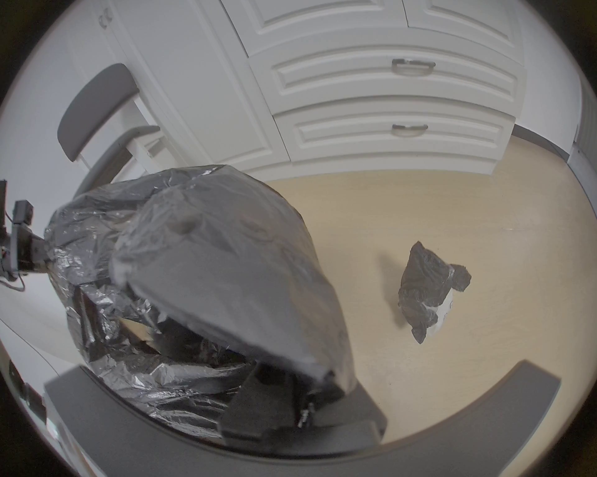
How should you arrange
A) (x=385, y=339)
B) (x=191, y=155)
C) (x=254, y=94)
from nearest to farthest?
(x=385, y=339)
(x=254, y=94)
(x=191, y=155)

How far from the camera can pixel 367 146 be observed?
44.8cm

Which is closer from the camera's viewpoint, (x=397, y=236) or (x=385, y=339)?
(x=385, y=339)

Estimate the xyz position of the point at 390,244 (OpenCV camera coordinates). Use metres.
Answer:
(0.231, 0.013, 0.371)

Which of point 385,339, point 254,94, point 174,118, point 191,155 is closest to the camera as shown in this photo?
point 385,339

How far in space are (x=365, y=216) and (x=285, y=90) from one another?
1.363ft

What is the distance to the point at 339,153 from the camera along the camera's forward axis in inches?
19.44

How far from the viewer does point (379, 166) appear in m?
0.506

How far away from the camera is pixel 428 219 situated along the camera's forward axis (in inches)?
14.59

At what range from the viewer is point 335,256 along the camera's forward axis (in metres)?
0.400

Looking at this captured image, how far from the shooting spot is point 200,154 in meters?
0.574

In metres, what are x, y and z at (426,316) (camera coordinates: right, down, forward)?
(0.195, 0.118, 0.191)

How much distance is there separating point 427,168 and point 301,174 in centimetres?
47.6

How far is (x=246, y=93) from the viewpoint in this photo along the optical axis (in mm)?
356

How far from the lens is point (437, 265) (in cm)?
18.0

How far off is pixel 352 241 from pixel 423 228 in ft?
0.662

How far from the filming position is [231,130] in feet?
1.550

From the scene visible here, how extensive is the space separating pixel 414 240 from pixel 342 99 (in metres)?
0.412

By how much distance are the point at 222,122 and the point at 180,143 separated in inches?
9.99

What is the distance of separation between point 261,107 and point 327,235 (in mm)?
433

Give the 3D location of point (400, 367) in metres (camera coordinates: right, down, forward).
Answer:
(0.199, 0.250, 0.228)

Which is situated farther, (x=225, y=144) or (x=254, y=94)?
(x=225, y=144)

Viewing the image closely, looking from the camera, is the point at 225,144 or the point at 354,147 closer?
the point at 354,147
